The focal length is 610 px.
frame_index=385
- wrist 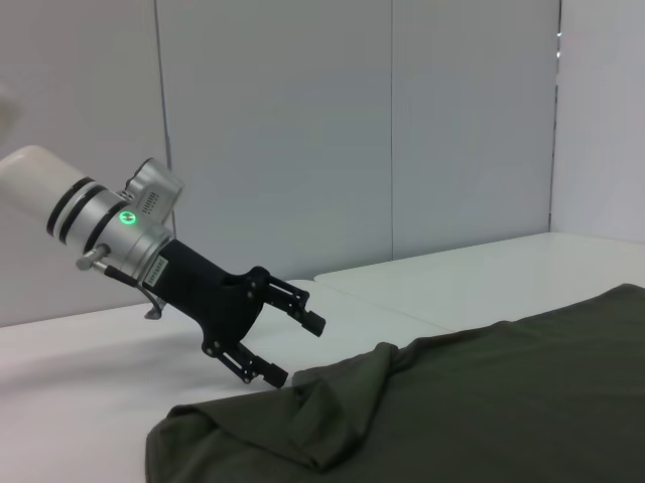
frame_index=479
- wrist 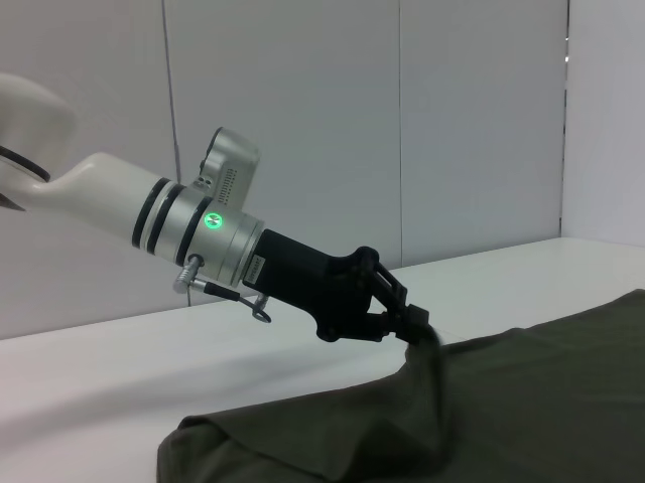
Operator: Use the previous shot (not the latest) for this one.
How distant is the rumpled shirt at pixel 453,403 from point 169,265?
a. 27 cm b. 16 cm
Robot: a
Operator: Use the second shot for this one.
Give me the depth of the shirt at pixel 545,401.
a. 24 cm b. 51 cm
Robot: b
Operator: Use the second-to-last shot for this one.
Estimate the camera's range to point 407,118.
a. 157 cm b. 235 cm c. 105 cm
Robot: c
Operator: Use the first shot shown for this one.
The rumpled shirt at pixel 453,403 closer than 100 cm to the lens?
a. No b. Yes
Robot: b
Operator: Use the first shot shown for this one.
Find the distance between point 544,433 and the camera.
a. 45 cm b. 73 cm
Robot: a
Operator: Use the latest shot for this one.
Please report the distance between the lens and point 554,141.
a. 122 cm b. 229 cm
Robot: a
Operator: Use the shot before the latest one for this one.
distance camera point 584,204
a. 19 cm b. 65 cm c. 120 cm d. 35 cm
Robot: c
